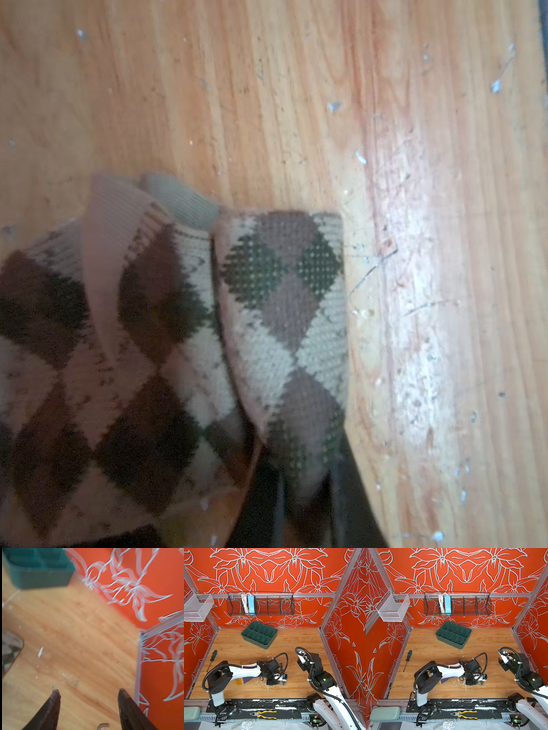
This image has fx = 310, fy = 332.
From the viewpoint of this photo, the beige argyle sock near (x=282, y=303) is 7 cm away.
Getting the TCP in line with the beige argyle sock near (x=282, y=303) takes 0 cm to the left and 5 cm up.
